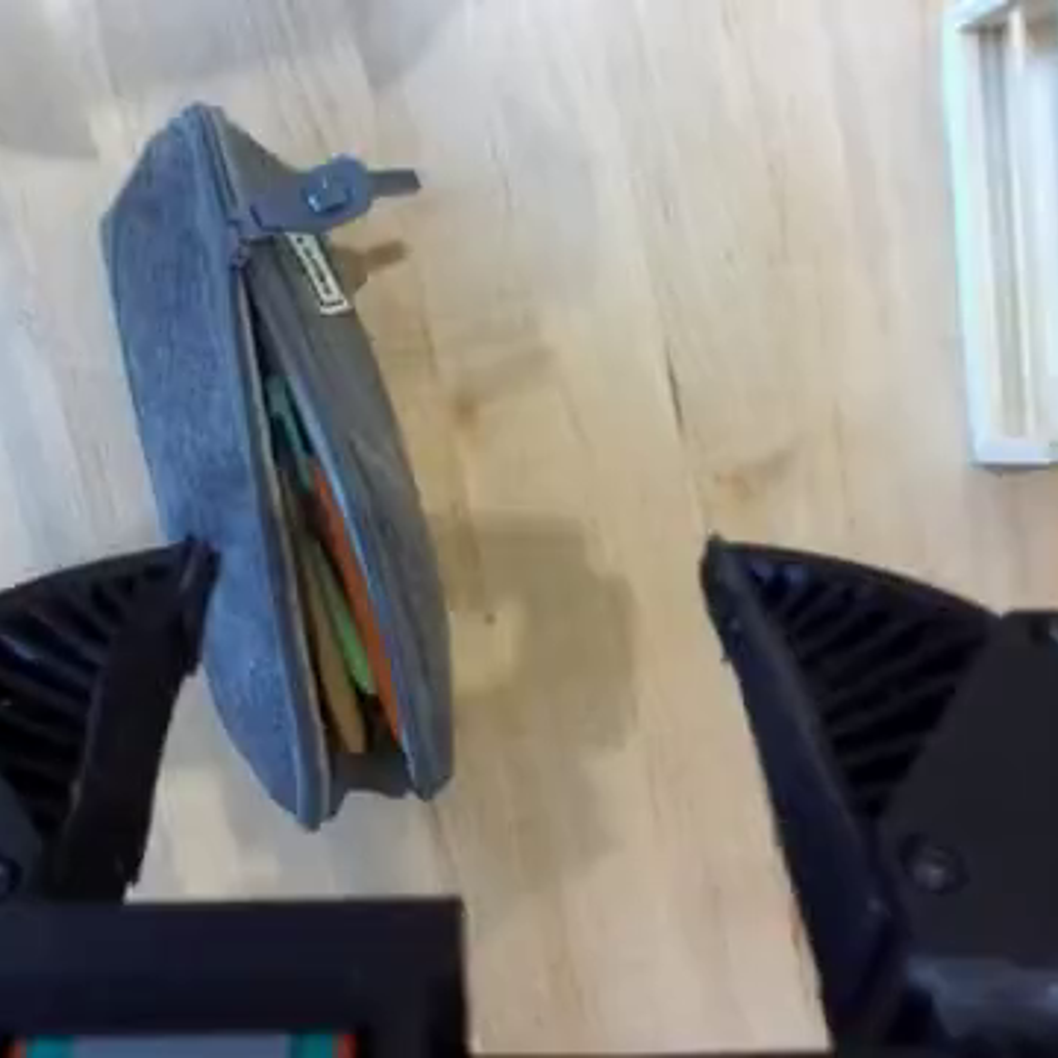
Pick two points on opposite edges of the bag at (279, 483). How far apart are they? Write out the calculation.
Physical size ≈ 21.7 cm
Edge pixels: (255, 141), (303, 824)
Size in pixels = √((303 − 255)² + (824 − 141)²) = 685 px
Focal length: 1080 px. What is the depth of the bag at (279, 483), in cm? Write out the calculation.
Distance from the camera = focal length × physical size / size in pixels = 1080 × 21.7 / 685 = 34.2 cm
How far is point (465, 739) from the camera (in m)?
0.419
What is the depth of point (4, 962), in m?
0.100
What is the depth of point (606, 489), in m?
0.425
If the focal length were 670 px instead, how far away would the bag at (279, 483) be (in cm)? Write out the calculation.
Distance from the camera = focal length × physical size / size in pixels = 670 × 21.7 / 685 = 21.2 cm
